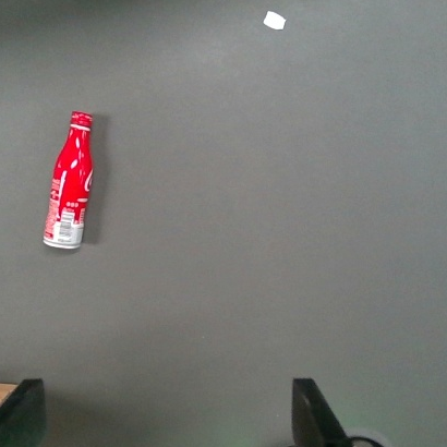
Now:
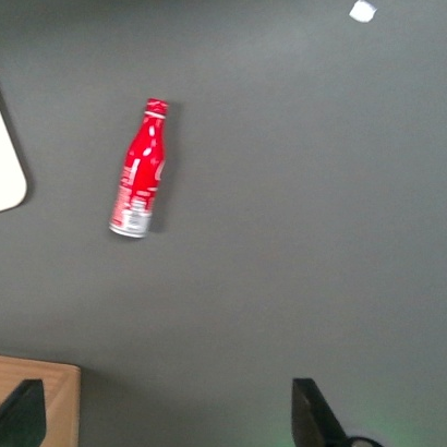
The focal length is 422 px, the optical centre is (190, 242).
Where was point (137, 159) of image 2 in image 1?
[65, 171]
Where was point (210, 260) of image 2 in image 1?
[147, 268]
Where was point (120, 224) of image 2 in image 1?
[51, 236]
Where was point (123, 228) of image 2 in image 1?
[55, 240]
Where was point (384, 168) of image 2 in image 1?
[309, 168]
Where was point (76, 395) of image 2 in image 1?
hidden
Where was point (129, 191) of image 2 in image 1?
[58, 203]
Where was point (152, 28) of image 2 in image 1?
[73, 45]
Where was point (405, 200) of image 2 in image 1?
[333, 198]
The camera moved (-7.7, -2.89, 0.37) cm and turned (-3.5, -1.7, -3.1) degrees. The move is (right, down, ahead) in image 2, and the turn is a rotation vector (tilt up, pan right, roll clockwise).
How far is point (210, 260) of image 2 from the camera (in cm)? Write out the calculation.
In image 1: (147, 268)
Lens distortion: small
Without the rotation = (147, 268) rotated by (3.5, 1.7, 3.1) degrees = (159, 240)
Parallax in x = 159 - 210 = -51 px
Pixels from centre = 159 - 190 = -31 px
Depth = (focal length * move right - pixels from centre * move ahead) / parallax = (422 * (-7.7) - (-31) * 0.37) / (-51) = (-3249.4 - (-11.47)) / (-51) = -3237.93 / (-51) = 63.5 cm
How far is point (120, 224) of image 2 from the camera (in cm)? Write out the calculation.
In image 1: (51, 236)
Lens distortion: small
Without the rotation = (51, 236) rotated by (3.5, 1.7, 3.1) degrees = (66, 203)
Parallax in x = 66 - 120 = -54 px
Pixels from centre = 66 - 190 = -124 px
Depth = (focal length * move right - pixels from centre * move ahead) / parallax = (422 * (-7.7) - (-124) * 0.37) / (-54) = (-3249.4 - (-45.88)) / (-54) = -3203.52 / (-54) = 59.3 cm
